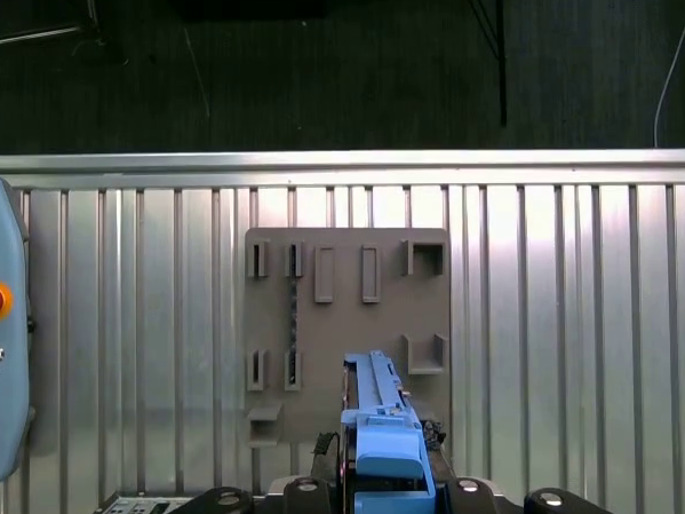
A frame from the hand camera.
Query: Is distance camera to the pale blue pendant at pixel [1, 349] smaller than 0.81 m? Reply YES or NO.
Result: YES
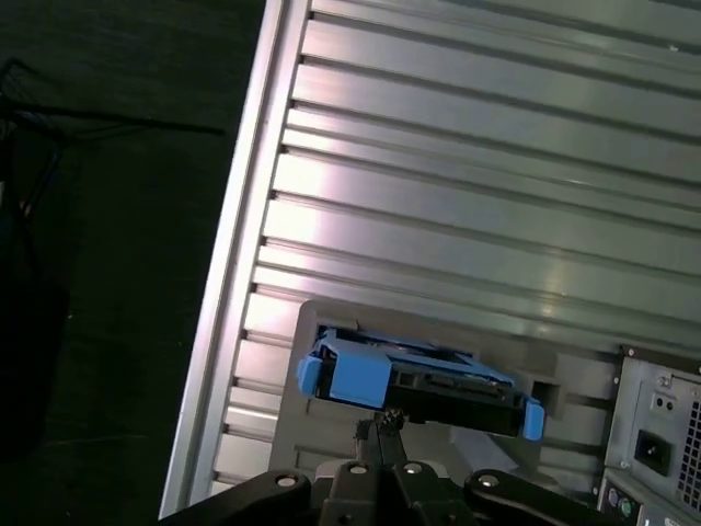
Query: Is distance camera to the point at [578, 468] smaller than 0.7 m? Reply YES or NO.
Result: YES
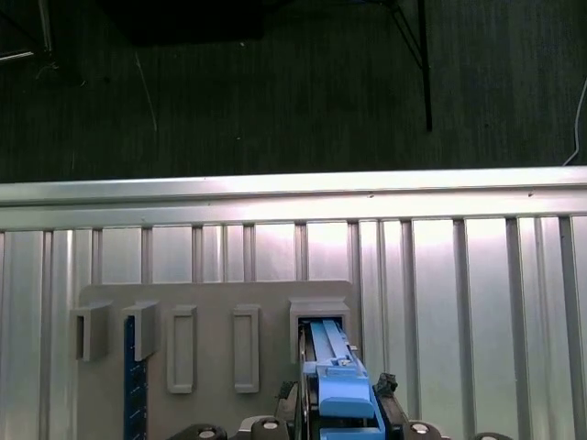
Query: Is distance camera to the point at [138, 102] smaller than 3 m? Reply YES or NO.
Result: YES
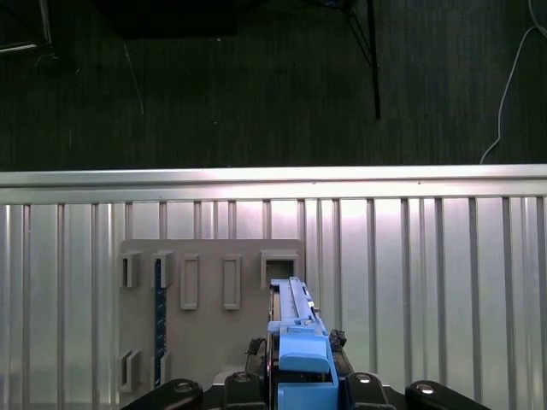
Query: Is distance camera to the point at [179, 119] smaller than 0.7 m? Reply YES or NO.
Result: NO
